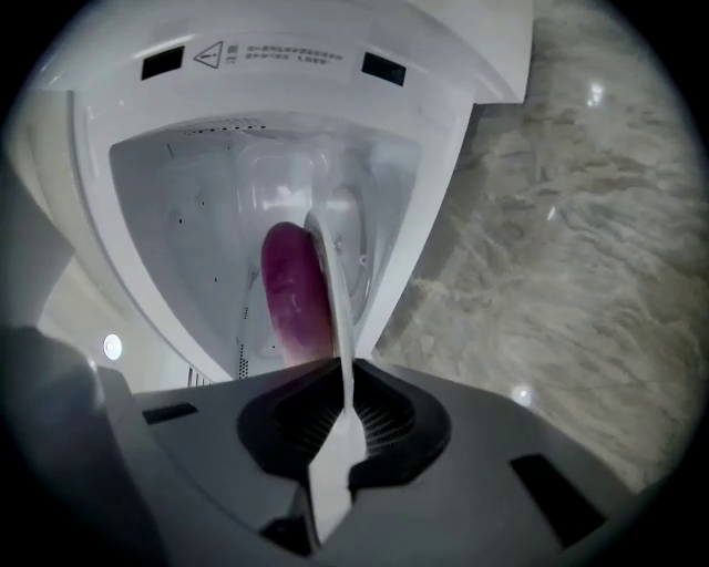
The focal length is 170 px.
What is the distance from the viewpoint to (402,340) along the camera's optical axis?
0.195 m

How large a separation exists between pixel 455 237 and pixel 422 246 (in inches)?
1.08

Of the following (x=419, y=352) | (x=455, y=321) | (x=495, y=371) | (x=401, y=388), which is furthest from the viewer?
(x=419, y=352)

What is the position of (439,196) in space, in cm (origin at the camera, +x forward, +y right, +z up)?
(9.6, 5.6, 5.5)

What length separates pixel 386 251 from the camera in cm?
12.6

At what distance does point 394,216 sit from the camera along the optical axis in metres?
0.110

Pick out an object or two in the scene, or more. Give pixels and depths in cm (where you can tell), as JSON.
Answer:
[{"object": "white plate", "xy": [334, 289]}, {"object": "eggplant", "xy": [289, 294], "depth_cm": 11.6}]

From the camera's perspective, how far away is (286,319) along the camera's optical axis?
4.62 inches

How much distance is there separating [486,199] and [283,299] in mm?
156

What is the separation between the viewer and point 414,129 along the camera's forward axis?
2.70 inches

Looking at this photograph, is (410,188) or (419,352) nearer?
(410,188)

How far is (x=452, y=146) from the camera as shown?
0.075 m

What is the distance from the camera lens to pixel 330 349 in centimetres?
12.1

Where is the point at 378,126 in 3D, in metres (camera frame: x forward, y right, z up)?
(0.074, 0.014, 0.086)

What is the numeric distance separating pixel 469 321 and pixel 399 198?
10.4cm

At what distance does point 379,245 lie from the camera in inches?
5.24

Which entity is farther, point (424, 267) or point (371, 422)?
point (424, 267)

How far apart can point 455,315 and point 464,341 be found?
0.075 ft
